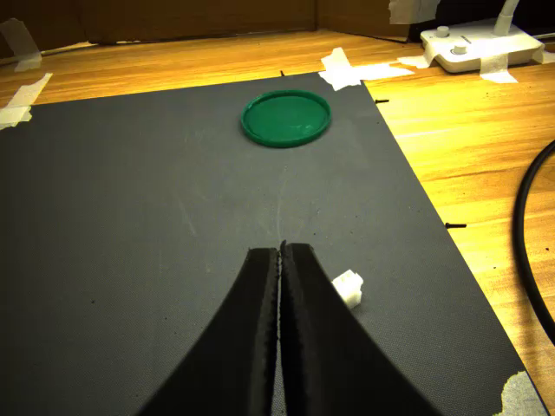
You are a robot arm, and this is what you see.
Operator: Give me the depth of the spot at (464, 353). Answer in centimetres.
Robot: 32 cm
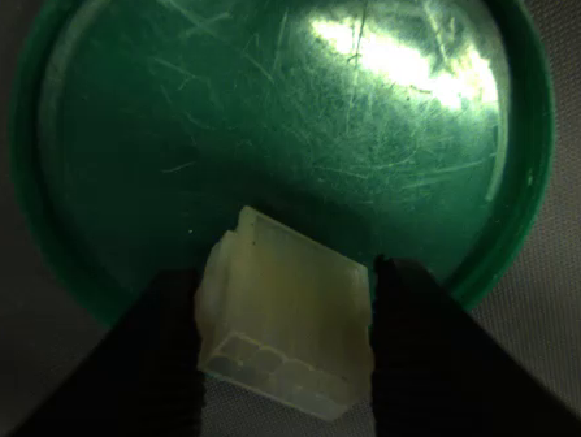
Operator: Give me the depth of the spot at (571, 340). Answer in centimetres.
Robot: 19 cm
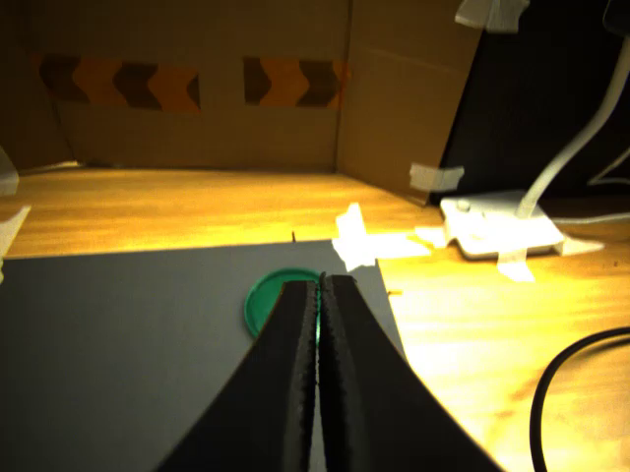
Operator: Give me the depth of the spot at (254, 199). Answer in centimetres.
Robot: 70 cm
